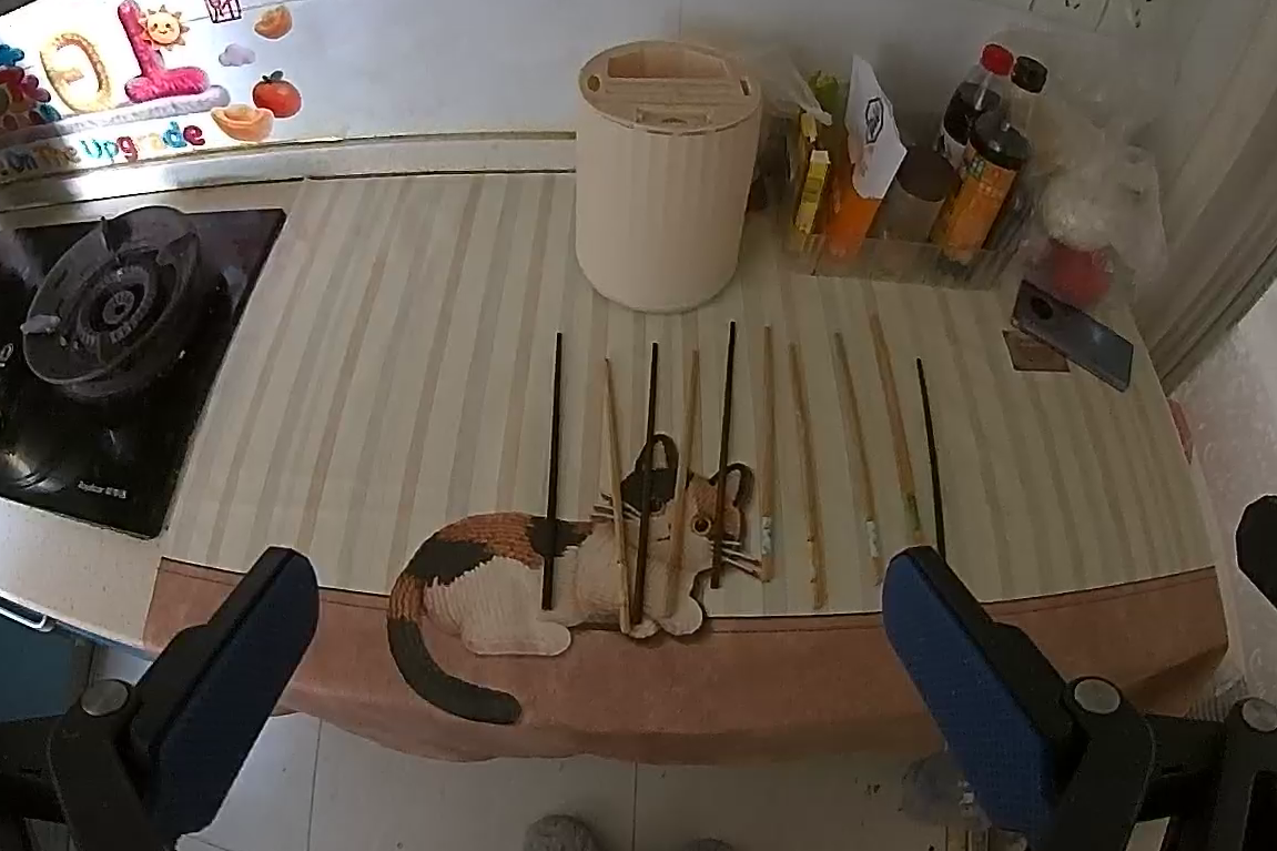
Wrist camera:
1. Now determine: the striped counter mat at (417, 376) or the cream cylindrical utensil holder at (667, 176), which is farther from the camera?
striped counter mat
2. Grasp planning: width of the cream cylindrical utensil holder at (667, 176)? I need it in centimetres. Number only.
13
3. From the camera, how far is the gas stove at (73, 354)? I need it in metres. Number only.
0.49
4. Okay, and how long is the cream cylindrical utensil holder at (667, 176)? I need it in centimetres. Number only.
21
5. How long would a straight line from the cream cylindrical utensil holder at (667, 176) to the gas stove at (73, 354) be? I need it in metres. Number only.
0.56
